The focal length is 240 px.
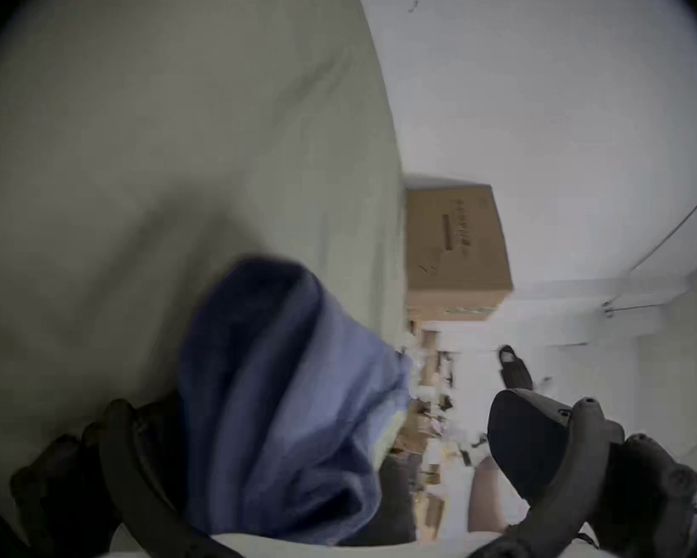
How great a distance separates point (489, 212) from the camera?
105.0cm

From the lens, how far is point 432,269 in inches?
40.03

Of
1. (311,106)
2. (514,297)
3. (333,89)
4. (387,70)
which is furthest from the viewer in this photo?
(514,297)

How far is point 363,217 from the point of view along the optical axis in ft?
1.100

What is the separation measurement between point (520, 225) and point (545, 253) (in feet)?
1.593

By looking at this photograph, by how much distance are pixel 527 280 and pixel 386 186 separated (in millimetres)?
2092

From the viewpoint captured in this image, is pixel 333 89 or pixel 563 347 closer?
pixel 333 89

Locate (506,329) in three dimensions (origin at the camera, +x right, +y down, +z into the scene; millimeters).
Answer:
(2106, 672, 2730)

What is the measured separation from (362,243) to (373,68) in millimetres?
625

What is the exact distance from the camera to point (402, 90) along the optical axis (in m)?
0.724

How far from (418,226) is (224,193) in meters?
1.126

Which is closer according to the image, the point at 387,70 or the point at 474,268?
the point at 387,70

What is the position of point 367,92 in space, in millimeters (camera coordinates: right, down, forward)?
(38, -397, 414)

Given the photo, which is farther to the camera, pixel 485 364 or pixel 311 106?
pixel 485 364

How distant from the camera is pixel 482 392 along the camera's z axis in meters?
2.702

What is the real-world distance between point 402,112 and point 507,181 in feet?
2.241

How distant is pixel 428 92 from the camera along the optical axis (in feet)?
2.332

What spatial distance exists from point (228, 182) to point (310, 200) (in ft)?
0.288

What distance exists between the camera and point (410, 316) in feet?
4.284

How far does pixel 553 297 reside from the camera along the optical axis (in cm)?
206.3

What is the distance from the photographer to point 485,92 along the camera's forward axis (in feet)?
2.107

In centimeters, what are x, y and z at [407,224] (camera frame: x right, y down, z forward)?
(29.1, -27.0, 114.8)

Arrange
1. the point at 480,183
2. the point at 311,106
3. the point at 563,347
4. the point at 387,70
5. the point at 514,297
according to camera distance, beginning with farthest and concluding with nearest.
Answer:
1. the point at 563,347
2. the point at 514,297
3. the point at 480,183
4. the point at 387,70
5. the point at 311,106
